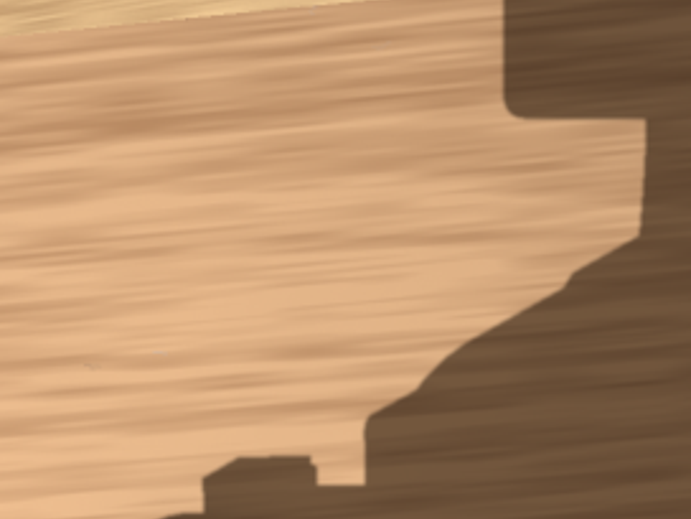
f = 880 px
The distance from the camera to the spot at (x=69, y=250) is 10.4 inches.
The depth at the spot at (x=285, y=471) is 10.5 inches.
The spot at (x=346, y=207) appears at a camera distance of 11.0 inches.
The actual distance between the spot at (x=656, y=44) and the spot at (x=69, y=250) is close to 7.5 inches.
The spot at (x=656, y=44) lies at roughly 11.9 inches from the camera.
